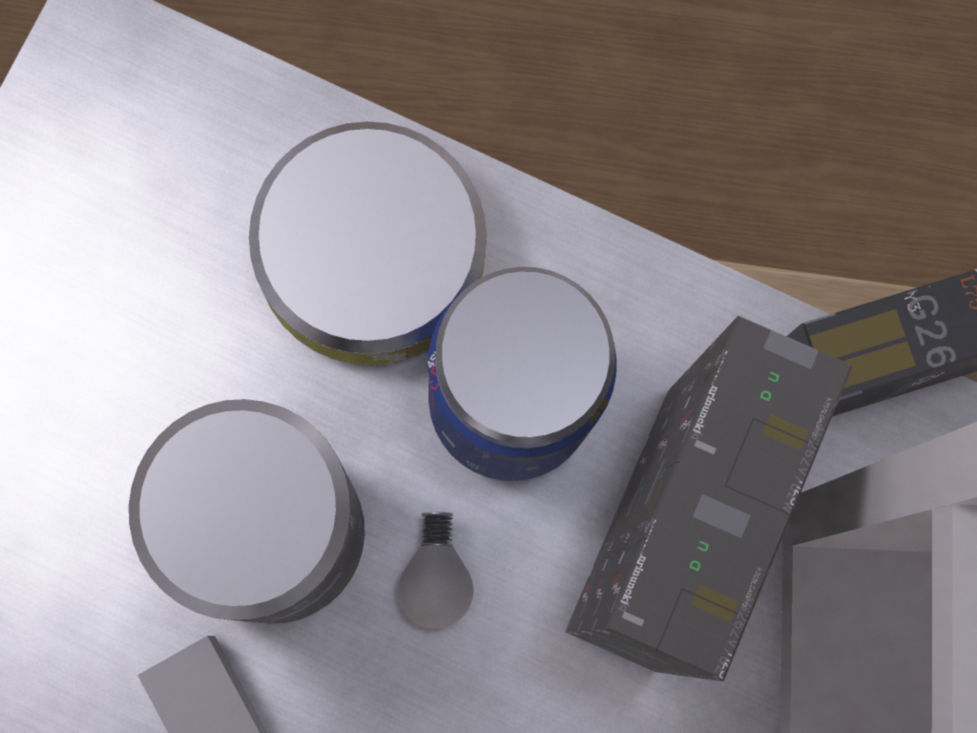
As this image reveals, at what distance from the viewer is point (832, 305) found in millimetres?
659

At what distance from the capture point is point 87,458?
64.1cm

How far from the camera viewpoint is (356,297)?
61.8 centimetres

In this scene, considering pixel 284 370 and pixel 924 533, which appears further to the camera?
pixel 284 370

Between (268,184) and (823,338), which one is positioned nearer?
(823,338)

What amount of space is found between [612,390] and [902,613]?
14.8 centimetres

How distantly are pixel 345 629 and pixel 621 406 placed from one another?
0.428 ft

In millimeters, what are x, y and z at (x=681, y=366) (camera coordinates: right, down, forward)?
(72, 0, 654)

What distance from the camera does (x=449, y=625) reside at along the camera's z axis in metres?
0.62

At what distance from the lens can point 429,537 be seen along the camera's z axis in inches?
24.57

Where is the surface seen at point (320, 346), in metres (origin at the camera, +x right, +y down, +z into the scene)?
(-0.060, -0.007, 0.627)

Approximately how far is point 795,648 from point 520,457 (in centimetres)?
13.7

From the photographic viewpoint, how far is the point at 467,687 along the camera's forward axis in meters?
0.63

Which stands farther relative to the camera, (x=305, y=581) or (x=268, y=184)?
(x=268, y=184)

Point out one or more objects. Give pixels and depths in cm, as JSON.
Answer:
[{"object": "jar", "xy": [519, 372], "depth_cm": 54.2}, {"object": "can", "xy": [365, 240], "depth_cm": 62.1}]

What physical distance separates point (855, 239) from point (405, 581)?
882mm

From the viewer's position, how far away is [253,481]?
0.52 metres

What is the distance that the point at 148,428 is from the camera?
2.112 feet
